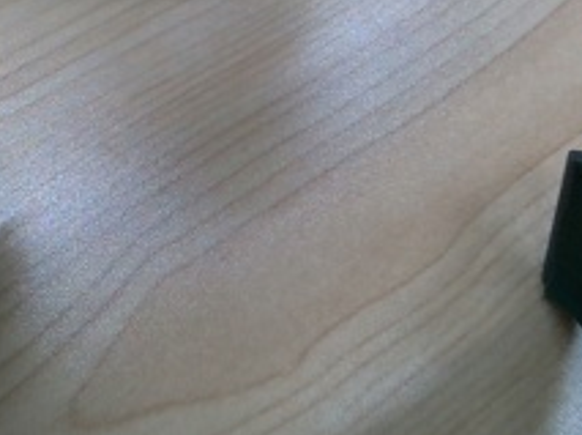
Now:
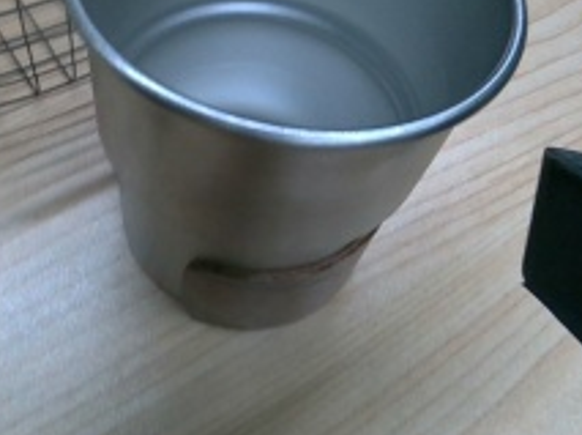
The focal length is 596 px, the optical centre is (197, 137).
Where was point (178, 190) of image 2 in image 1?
out of view
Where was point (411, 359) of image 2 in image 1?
[402, 11]
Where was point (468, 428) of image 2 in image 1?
[473, 74]
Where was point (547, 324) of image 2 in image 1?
out of view
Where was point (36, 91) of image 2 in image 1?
out of view
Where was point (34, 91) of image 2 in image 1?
out of view
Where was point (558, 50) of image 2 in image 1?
out of view
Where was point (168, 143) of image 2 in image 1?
out of view
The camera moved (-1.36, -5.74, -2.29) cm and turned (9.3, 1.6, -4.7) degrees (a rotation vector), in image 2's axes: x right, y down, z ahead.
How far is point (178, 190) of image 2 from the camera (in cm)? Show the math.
In image 1: out of view, so can't triangulate
Estimated depth ≈ 10.1 cm
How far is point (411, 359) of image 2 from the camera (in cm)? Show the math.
In image 1: (402, 11)
Lens distortion: small
Without the rotation = (402, 11) rotated by (-9.3, -1.6, 4.7) degrees = (385, 126)
Shift in y = 126 - 359 = -233 px
Pixels from centre = 126 - 137 = -11 px
Depth = (focal length · move down - pixels from centre · move ahead) / shift = (596 · (-5.74) - (-11) · (-2.29)) / (-233) = (-3421.04 - 25.19) / (-233) = -3446.23 / (-233) = 14.8 cm
